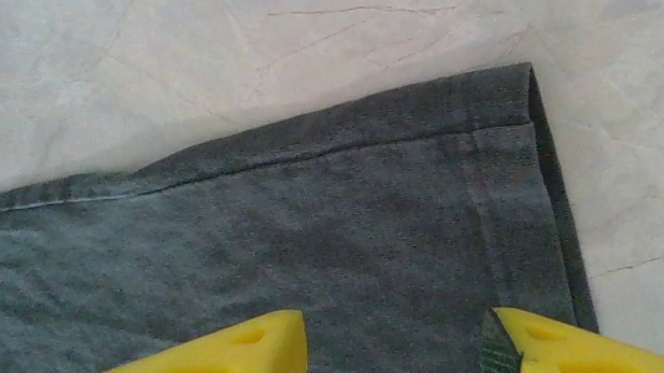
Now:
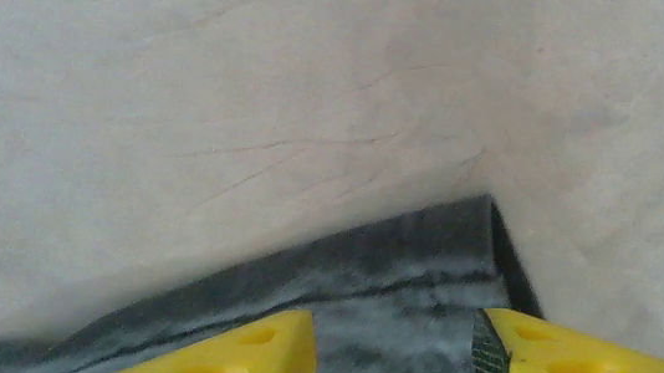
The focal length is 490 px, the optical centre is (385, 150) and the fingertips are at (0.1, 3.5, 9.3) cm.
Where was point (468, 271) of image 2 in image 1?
[504, 116]
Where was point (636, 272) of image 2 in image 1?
[651, 149]
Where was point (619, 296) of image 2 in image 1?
[634, 170]
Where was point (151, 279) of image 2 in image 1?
[230, 120]
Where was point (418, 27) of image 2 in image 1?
out of view
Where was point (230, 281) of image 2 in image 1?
[297, 125]
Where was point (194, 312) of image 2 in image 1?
[261, 149]
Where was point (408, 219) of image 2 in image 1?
[457, 78]
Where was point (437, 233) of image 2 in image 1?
[481, 88]
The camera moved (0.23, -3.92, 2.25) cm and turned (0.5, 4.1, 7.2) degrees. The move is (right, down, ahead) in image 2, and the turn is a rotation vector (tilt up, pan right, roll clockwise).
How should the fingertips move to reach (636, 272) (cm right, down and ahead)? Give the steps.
In image 1: (651, 149)
Lens distortion: small
Corrected for the turn = (651, 149) rotated by (-0.5, -4.1, -7.2) degrees = (605, 123)
Disparity in y = 123 − 272 = -149 px
Pixels from centre = 123 − 150 = -27 px
Depth = (focal length × move down − pixels from centre × move ahead) ÷ disparity = (490 × (-3.92) − (-27) × 2.25) ÷ (-149) = (-1920.8 − (-60.75)) ÷ (-149) = -1860.05 ÷ (-149) = 12.5 cm
Right of the camera = (x − centre x) × depth ÷ focal length = (636 − 385) × 12.5 ÷ 490 = 6.4 cm
Down from the camera = (y − centre y) × depth ÷ focal length = (272 − 150) × 12.5 ÷ 490 = 3.1 cm
Offset = (right, down, depth) − fingertips = (6.4, 3.1, 12.5) − (0.1, 3.5, 9.3) = (6.3, -0.4, 3.2) cm
If I closed now, would that point be between the fingertips? no
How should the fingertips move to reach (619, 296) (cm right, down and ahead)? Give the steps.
In image 1: (634, 170)
Lens distortion: small
Corrected for the turn = (634, 170) rotated by (-0.5, -4.1, -7.2) degrees = (592, 145)
Disparity in y = 145 − 296 = -151 px
Pixels from centre = 145 − 150 = -5 px
Depth = (focal length × move down − pixels from centre × move ahead) ÷ disparity = (490 × (-3.92) − (-5) × 2.25) ÷ (-151) = (-1920.8 − (-11.25)) ÷ (-151) = -1909.55 ÷ (-151) = 12.6 cm
Right of the camera = (x − centre x) × depth ÷ focal length = (619 − 385) × 12.6 ÷ 490 = 6.0 cm
Down from the camera = (y − centre y) × depth ÷ focal length = (296 − 150) × 12.6 ÷ 490 = 3.8 cm
Offset = (right, down, depth) − fingertips = (6.0, 3.8, 12.6) − (0.1, 3.5, 9.3) = (5.9, 0.3, 3.3) cm
If I closed now, would that point be between the fingertips? no
